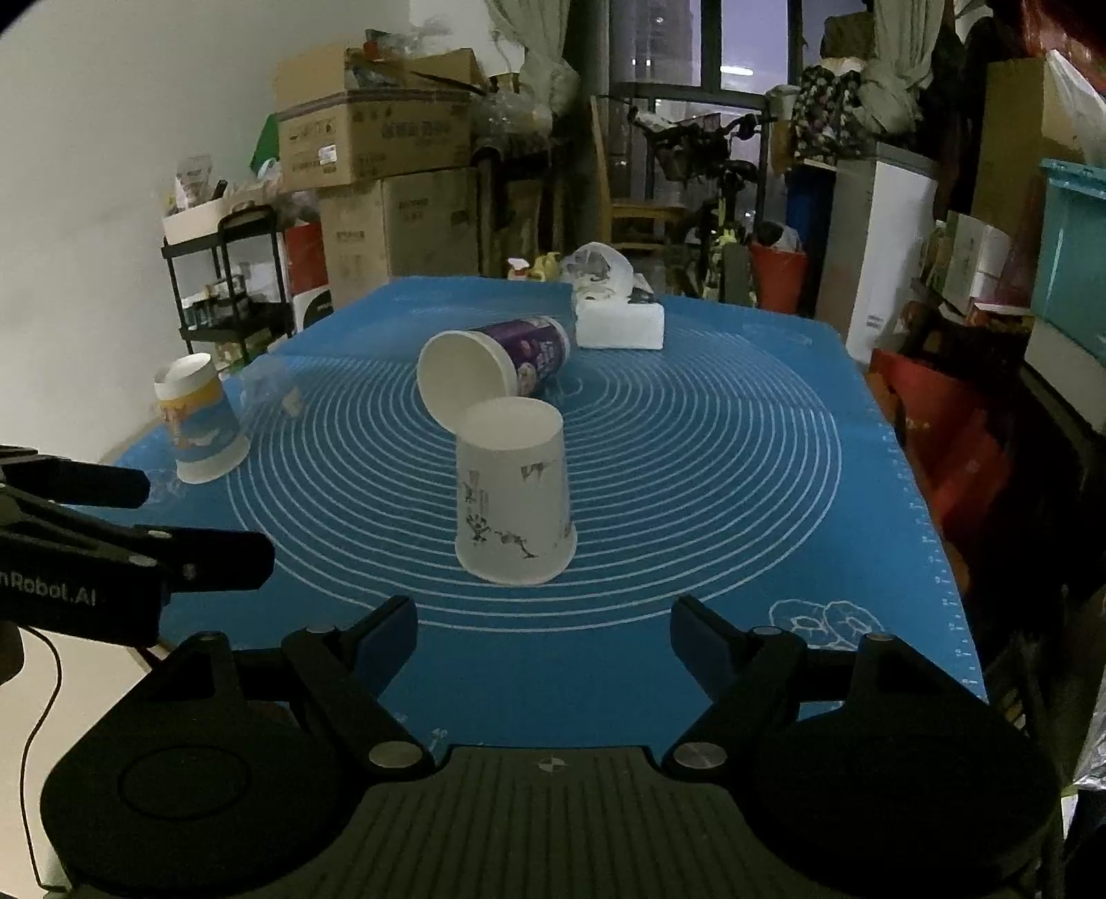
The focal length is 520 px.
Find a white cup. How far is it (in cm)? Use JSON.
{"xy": [516, 532], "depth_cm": 24.4}
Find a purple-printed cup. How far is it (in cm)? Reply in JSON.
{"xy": [512, 357], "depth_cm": 35.3}
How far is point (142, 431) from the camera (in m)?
1.137
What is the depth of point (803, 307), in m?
2.035
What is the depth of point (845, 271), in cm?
147.2
